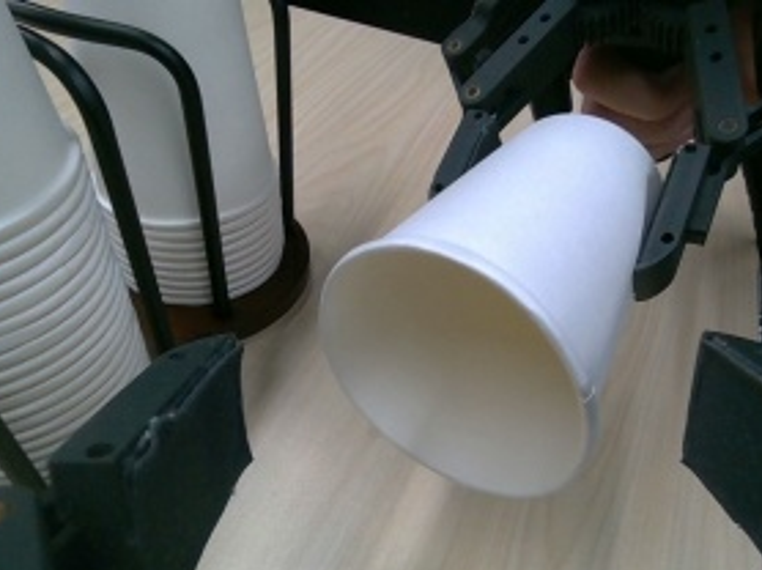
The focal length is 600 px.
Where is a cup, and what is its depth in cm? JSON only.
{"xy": [475, 305], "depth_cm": 11.8}
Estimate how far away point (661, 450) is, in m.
0.244
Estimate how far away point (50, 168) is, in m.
0.143
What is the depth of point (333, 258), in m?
0.305
